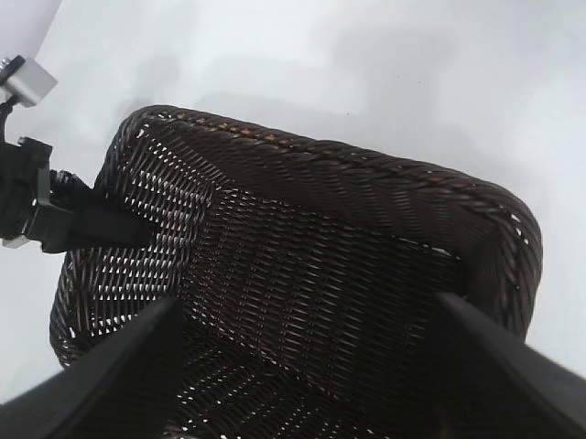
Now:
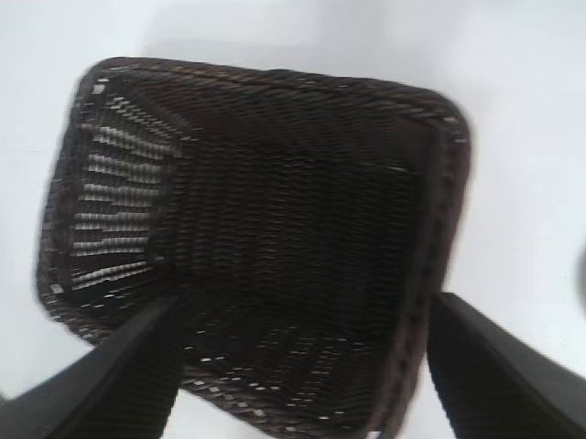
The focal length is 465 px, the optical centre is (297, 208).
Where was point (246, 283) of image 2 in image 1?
[266, 351]
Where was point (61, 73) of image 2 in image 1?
[107, 109]
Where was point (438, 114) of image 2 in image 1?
[501, 211]
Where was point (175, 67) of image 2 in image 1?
[222, 123]
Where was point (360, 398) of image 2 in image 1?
out of view
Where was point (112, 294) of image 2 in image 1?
hidden
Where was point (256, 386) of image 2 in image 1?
out of view
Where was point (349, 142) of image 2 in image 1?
[394, 218]
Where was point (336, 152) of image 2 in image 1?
[377, 224]
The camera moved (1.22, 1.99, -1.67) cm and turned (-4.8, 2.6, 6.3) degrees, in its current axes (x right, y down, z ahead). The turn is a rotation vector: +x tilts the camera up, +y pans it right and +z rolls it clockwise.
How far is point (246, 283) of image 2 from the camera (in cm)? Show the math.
Match in image 1: (266, 351)
Lens distortion: small
With the camera's turn undone = (266, 351) rotated by (4.8, -2.6, -6.3) degrees = (259, 313)
Disparity in y = 313 - 283 = 30 px
Pixels from centre = 313 - 208 = 105 px
Depth = (focal length * move down - pixels from centre * move ahead) / disparity = (465 * 1.99 - 105 * (-1.67)) / 30 = (925.35 - (-175.35)) / 30 = 1100.7 / 30 = 36.7 cm
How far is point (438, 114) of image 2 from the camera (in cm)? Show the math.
Match in image 1: (501, 211)
Lens distortion: small
With the camera's turn undone = (501, 211) rotated by (4.8, -2.6, -6.3) degrees = (474, 151)
Disparity in y = 151 - 114 = 37 px
Pixels from centre = 151 - 208 = -57 px
Depth = (focal length * move down - pixels from centre * move ahead) / disparity = (465 * 1.99 - (-57) * (-1.67)) / 37 = (925.35 - 95.19) / 37 = 830.16 / 37 = 22.4 cm
